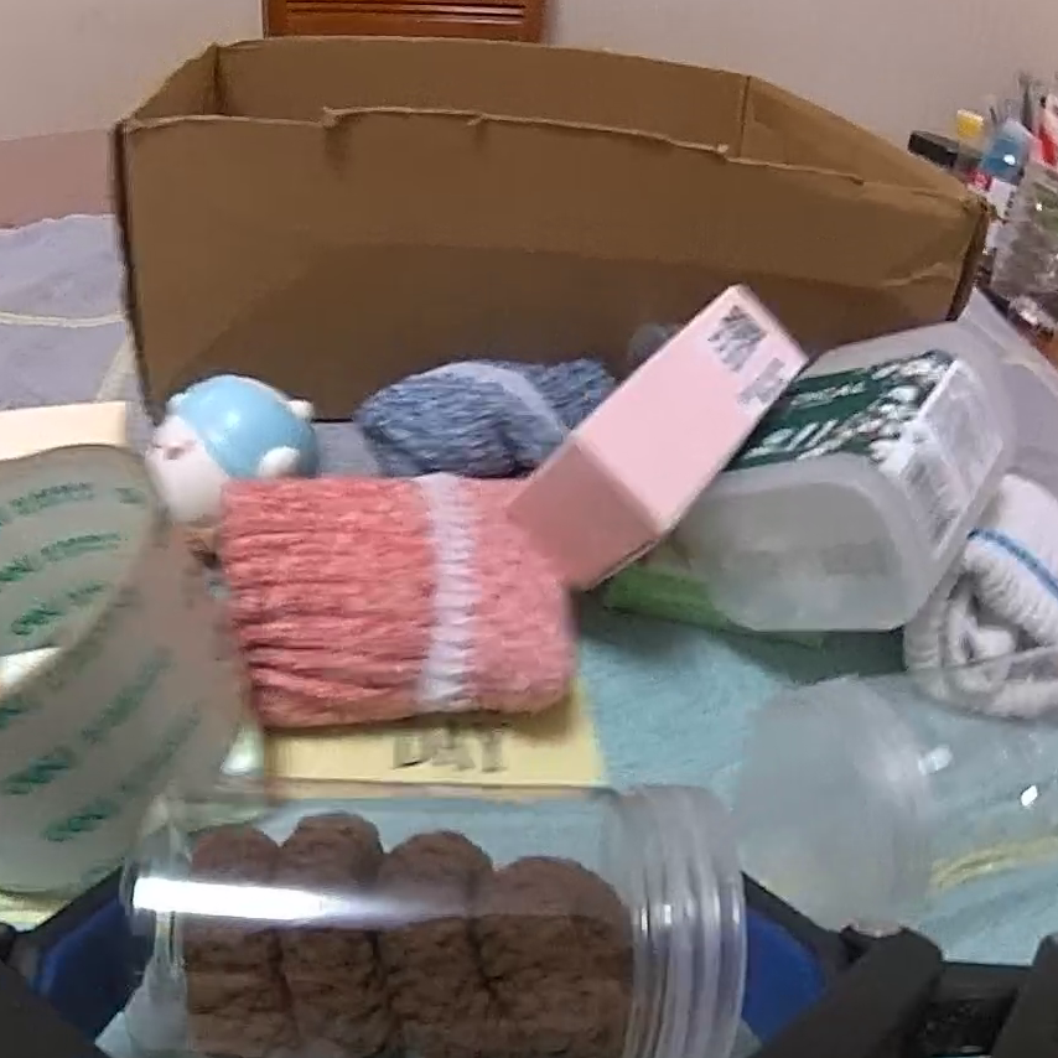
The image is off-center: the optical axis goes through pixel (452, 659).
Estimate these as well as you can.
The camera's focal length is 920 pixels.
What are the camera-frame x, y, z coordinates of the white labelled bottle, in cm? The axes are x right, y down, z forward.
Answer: (8.7, -3.5, 17.3)
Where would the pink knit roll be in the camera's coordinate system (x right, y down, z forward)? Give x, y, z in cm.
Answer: (-0.8, -1.2, 19.8)
